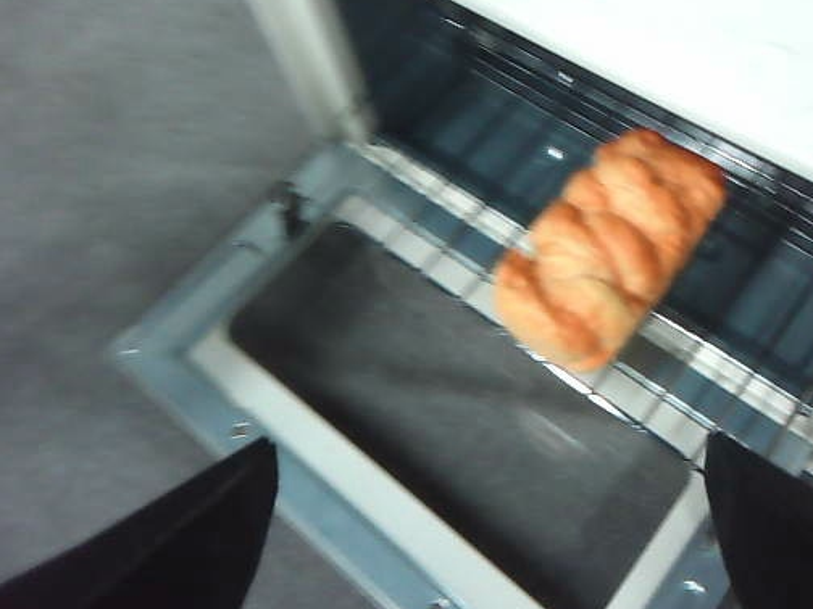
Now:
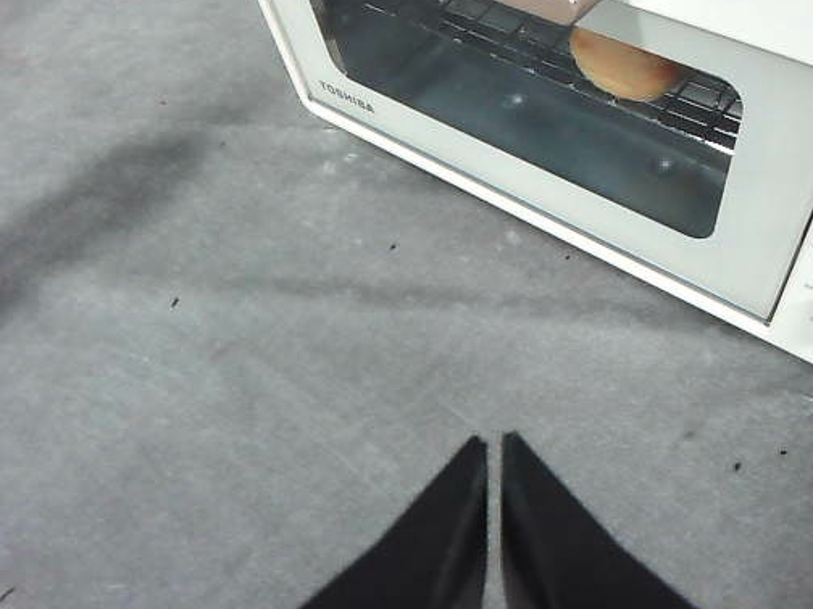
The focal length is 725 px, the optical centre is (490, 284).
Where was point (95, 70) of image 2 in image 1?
[103, 86]
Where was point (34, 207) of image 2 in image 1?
[44, 248]
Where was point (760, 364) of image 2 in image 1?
hidden
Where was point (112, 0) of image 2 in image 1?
[118, 1]
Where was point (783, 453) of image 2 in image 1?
hidden
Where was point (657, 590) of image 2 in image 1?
on the gripper
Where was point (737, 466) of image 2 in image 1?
hidden
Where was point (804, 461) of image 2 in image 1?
out of view
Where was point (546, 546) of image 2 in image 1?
on the gripper
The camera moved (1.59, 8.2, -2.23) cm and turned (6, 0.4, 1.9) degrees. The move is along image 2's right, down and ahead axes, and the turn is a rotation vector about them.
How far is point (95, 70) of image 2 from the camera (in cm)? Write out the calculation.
Match in image 1: (103, 86)
Lens distortion: small
With the camera's turn undone = (103, 86) rotated by (-6, -0.4, -1.9) degrees = (100, 178)
Parallax in y = 178 − 70 = 108 px
Pixels from centre = 178 − 284 = -106 px
Depth = (focal length × move down − pixels from centre × move ahead) / parallax = (725 × 8.2 − (-106) × (-2.23)) / 108 = (5945 − 236.38) / 108 = 5708.62 / 108 = 52.9 cm
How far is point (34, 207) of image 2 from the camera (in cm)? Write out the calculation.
Match in image 1: (44, 248)
Lens distortion: small
With the camera's turn undone = (44, 248) rotated by (-6, -0.4, -1.9) degrees = (37, 339)
Parallax in y = 339 − 207 = 132 px
Pixels from centre = 339 − 284 = 55 px
Depth = (focal length × move down − pixels from centre × move ahead) / parallax = (725 × 8.2 − 55 × (-2.23)) / 132 = (5945 − (-122.65)) / 132 = 6067.65 / 132 = 46.0 cm
